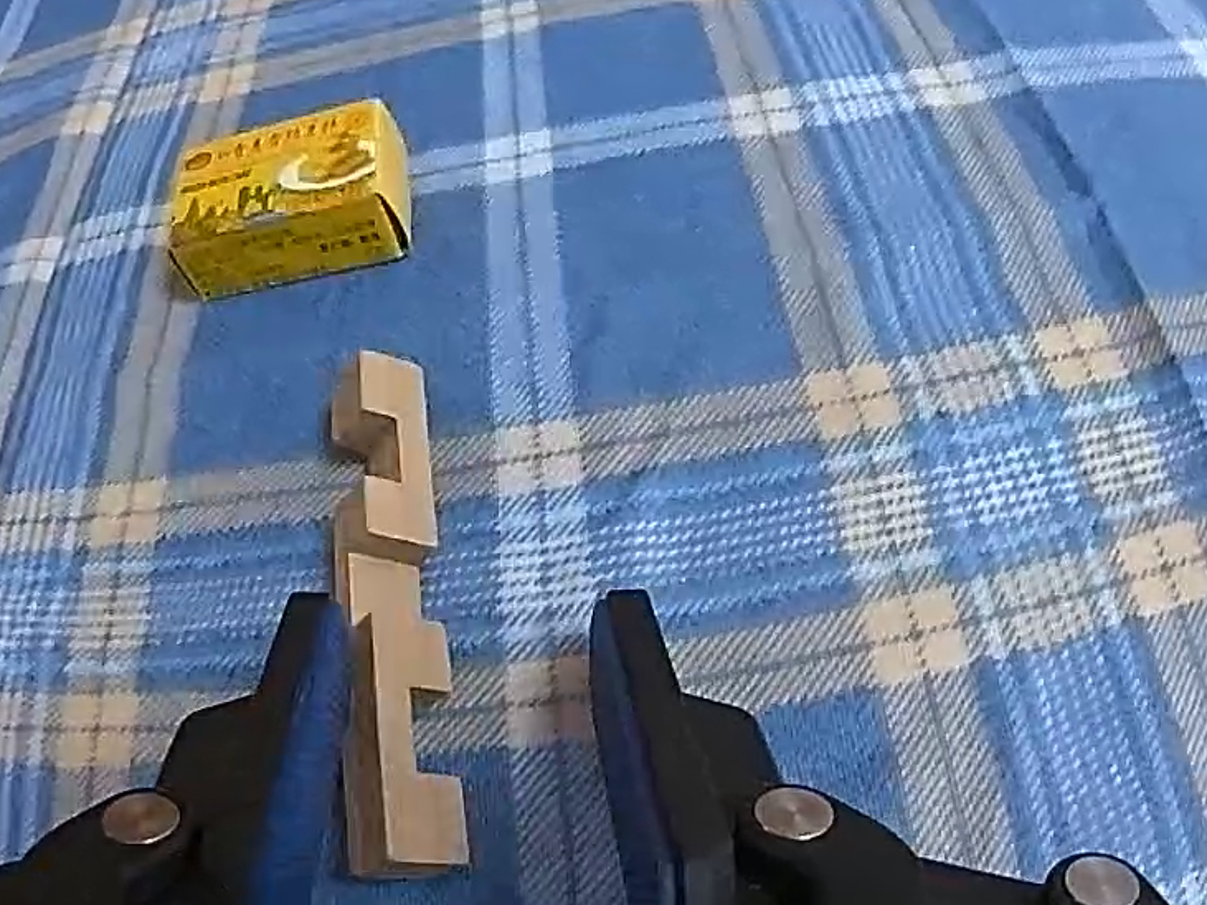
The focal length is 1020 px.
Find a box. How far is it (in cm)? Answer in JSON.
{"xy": [291, 200], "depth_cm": 17.1}
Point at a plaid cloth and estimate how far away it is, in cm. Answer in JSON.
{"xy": [998, 258], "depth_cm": 15.1}
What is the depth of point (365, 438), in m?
0.152
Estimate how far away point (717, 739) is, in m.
0.089
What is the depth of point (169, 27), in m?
0.252
